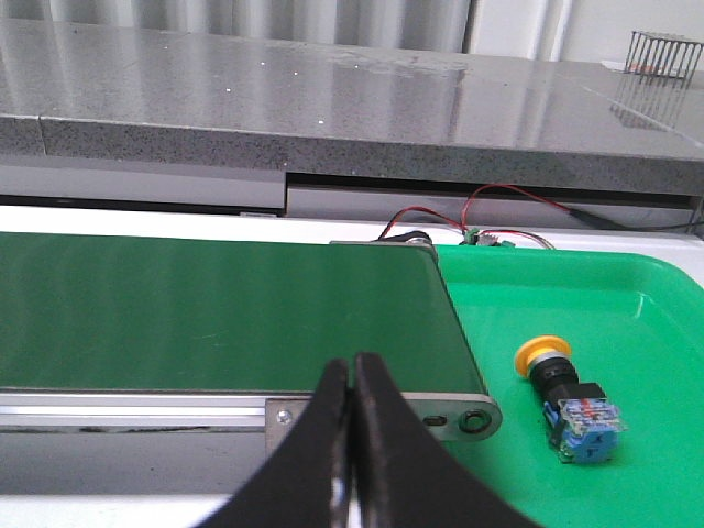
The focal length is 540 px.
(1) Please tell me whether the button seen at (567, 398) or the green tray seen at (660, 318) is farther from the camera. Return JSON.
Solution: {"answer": "green tray"}
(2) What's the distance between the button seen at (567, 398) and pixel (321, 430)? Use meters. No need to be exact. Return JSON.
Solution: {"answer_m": 0.28}
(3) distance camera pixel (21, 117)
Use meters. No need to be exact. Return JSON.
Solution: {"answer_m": 0.50}
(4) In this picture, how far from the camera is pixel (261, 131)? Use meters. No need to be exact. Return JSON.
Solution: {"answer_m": 0.52}
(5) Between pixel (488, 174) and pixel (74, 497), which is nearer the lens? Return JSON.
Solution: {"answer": "pixel (74, 497)"}
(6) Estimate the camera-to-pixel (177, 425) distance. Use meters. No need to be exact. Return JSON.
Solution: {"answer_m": 0.25}
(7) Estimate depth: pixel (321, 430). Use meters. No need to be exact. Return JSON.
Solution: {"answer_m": 0.08}
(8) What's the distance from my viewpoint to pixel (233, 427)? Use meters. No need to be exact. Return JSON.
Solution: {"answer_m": 0.26}
